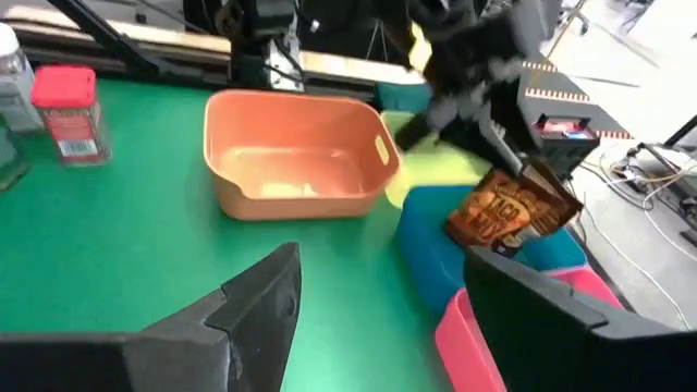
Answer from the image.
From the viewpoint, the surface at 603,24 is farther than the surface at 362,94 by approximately 169 in.
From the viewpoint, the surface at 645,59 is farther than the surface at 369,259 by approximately 164 in.
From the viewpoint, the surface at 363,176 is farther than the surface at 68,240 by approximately 6 in.
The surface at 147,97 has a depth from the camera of 19 in.
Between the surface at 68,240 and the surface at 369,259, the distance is 11 in.
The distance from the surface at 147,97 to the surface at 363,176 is 12 in.
